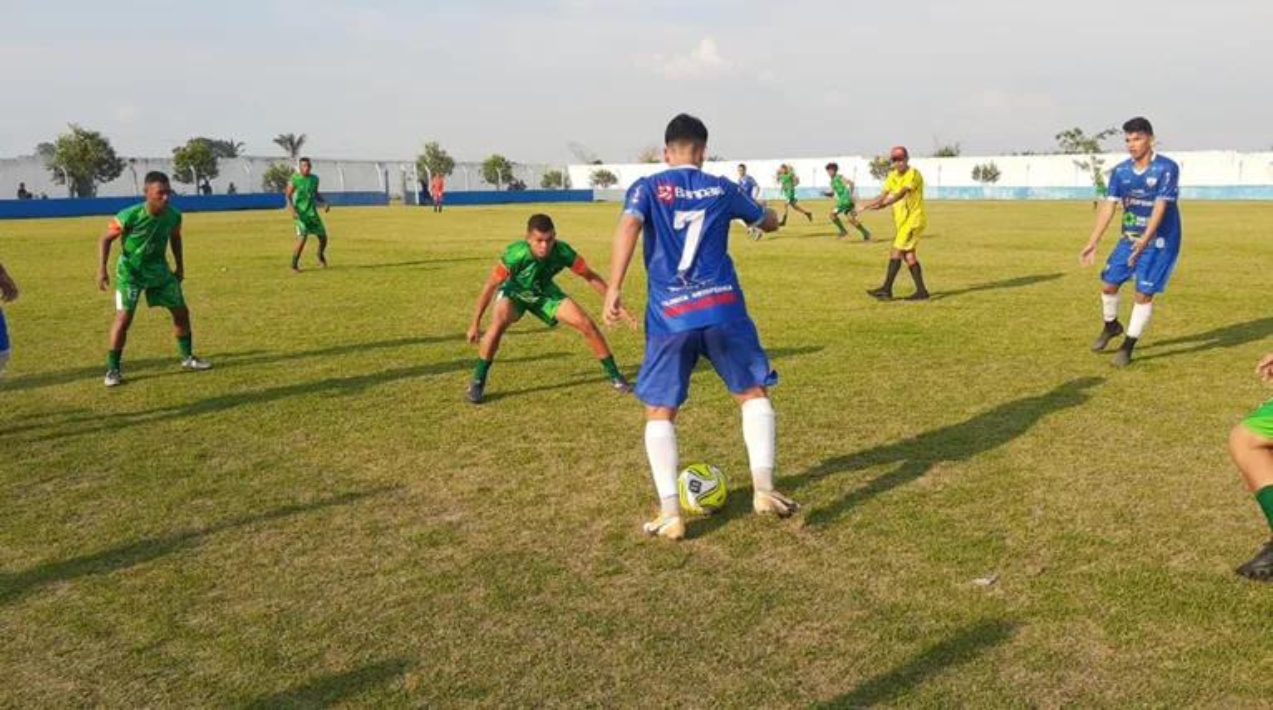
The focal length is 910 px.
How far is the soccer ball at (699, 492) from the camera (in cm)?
515.6
